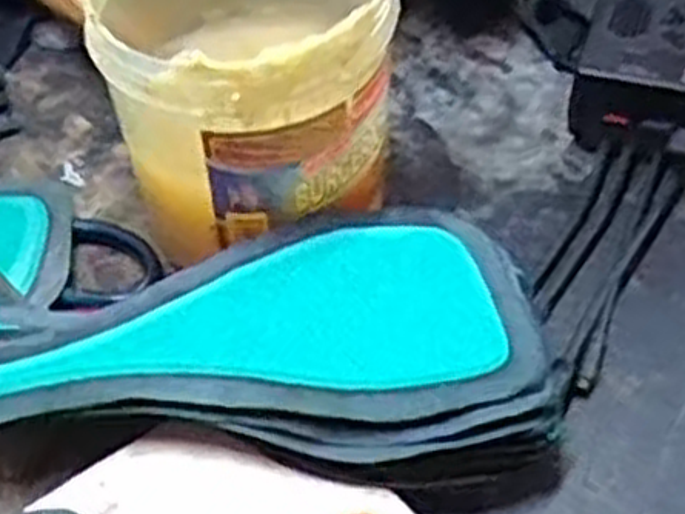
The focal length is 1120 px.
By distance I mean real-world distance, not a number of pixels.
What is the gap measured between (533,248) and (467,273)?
7.2cm

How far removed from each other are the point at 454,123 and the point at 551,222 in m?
0.082

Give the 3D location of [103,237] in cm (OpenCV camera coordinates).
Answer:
(-11.1, -0.9, 51.5)

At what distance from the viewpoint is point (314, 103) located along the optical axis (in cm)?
41.5

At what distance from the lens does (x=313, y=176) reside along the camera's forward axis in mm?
443

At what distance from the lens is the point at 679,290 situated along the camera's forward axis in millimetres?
486

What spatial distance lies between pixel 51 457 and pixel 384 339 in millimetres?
141

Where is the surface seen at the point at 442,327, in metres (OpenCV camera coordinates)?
(0.037, 0.026, 0.421)

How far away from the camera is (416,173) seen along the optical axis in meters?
0.540

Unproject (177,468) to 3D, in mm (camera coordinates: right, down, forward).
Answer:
(-62, 79, 413)

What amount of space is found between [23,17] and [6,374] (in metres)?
0.275

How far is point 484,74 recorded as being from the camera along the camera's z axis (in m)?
0.586

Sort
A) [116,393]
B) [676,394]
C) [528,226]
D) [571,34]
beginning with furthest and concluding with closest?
[571,34] > [528,226] > [676,394] > [116,393]

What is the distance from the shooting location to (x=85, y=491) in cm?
40.7

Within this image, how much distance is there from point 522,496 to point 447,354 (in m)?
0.062

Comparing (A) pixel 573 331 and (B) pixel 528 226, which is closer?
(A) pixel 573 331

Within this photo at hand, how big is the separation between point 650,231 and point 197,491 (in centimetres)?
23.2

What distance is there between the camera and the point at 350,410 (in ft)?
1.281

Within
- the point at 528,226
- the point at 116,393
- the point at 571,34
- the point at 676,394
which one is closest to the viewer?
the point at 116,393

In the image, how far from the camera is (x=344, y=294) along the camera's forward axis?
42.9 cm

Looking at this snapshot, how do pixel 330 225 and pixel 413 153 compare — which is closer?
pixel 330 225

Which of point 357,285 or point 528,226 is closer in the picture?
point 357,285

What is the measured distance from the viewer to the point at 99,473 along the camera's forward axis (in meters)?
0.412
